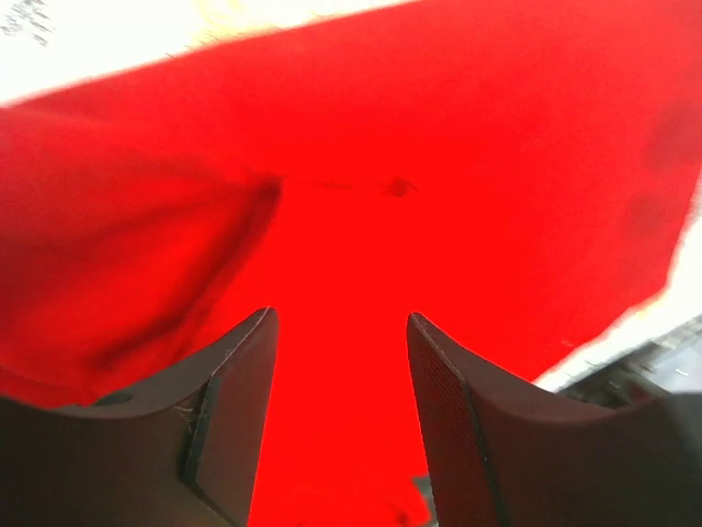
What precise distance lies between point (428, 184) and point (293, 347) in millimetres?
116

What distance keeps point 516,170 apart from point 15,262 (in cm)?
26.3

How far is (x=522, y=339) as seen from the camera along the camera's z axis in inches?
14.79

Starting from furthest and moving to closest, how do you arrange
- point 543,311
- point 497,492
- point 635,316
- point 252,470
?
point 635,316 > point 543,311 > point 252,470 > point 497,492

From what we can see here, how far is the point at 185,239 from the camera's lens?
17.5cm

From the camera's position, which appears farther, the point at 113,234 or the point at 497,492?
the point at 113,234

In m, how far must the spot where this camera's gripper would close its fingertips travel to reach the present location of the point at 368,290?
0.099

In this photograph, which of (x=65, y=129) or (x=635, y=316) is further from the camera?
(x=635, y=316)

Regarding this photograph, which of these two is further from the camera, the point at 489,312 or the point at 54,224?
the point at 489,312

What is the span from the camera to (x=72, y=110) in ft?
0.444

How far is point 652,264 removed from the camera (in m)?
0.459

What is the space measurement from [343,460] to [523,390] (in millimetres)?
258

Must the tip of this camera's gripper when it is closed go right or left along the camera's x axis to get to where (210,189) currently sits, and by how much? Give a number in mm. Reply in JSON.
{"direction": "left", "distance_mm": 51}

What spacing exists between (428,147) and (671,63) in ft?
0.761

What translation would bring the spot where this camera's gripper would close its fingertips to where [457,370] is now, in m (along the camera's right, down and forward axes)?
(0.026, 0.004, -0.059)

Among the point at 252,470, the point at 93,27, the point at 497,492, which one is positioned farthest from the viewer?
the point at 93,27

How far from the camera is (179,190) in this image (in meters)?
0.164

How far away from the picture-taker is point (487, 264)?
299mm

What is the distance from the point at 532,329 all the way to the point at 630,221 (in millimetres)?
135

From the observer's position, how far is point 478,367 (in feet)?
0.306

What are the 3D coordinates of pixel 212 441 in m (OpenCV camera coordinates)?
(-0.024, 0.033, 0.080)

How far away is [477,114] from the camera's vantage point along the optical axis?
233mm

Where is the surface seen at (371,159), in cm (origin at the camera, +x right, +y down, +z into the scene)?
(1.4, -5.2, 20.9)

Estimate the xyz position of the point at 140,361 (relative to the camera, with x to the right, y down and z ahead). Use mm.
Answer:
(-90, 42, 190)

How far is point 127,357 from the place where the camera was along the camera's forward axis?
186 mm

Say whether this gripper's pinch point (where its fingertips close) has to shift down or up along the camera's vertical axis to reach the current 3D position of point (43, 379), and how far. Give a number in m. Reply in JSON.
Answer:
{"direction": "down", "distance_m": 0.026}
